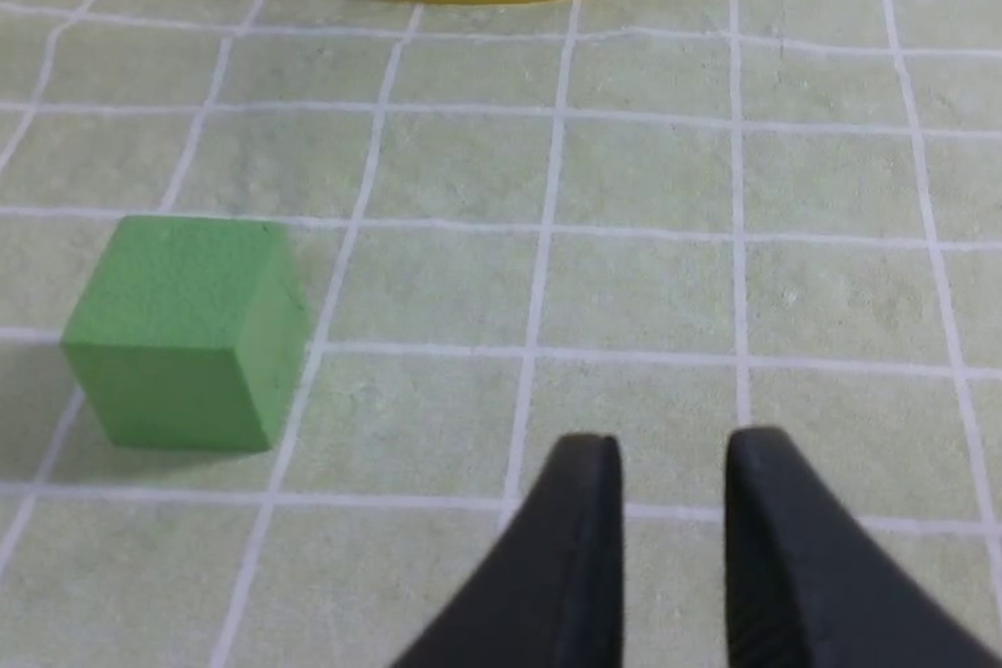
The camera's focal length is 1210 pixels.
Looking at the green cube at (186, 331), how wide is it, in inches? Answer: Best guess: 2.0 inches.
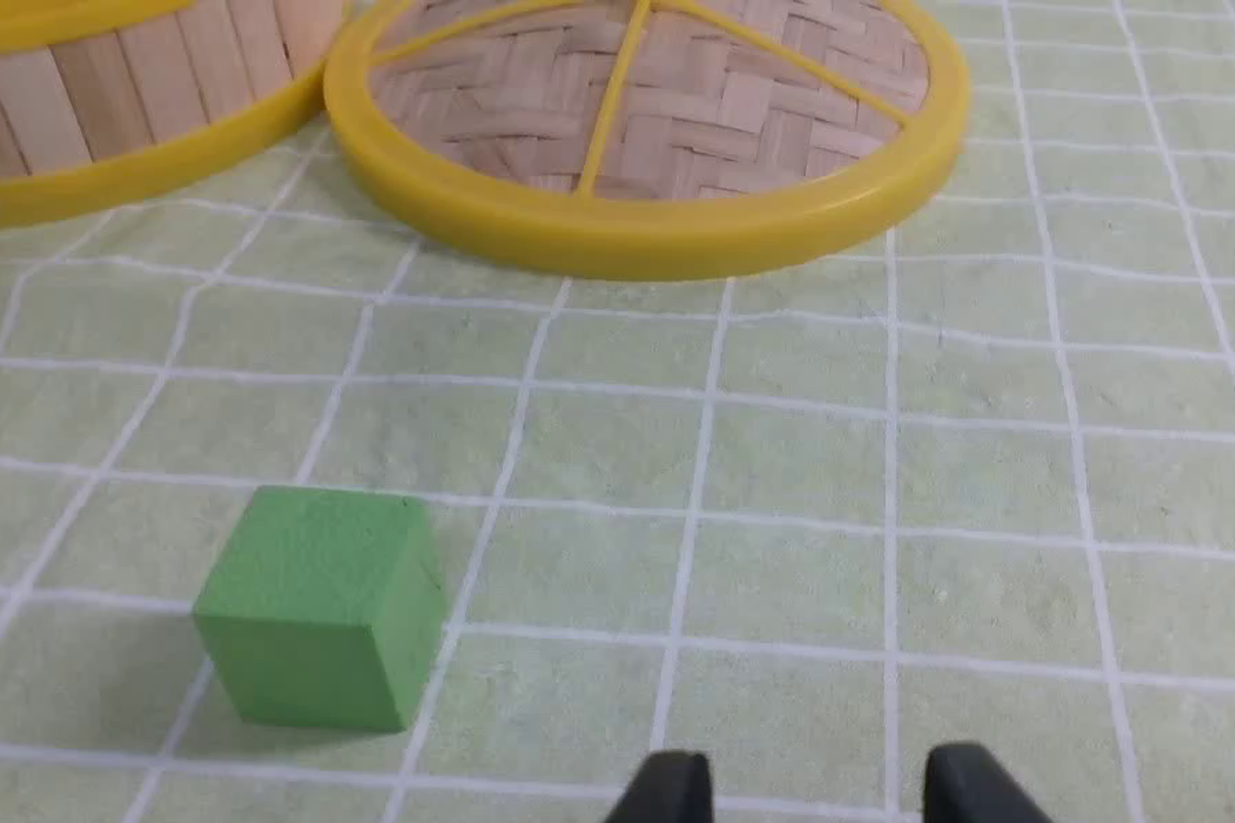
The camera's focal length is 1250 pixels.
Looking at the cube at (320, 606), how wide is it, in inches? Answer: Best guess: 2.0 inches.
